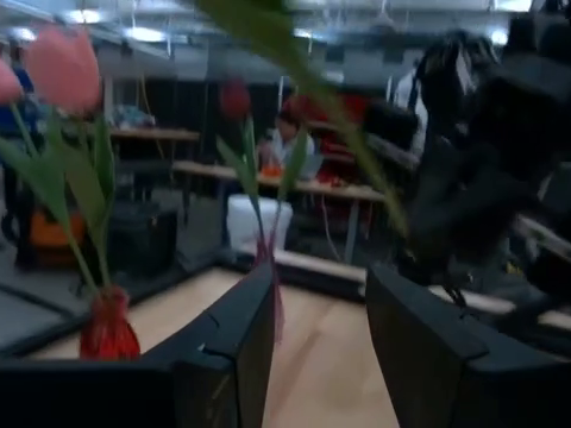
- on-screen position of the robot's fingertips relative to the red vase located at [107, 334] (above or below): above
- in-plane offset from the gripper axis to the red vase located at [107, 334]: 177 mm left, 163 mm down
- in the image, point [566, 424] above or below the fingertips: below
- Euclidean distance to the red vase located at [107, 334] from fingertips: 308 mm
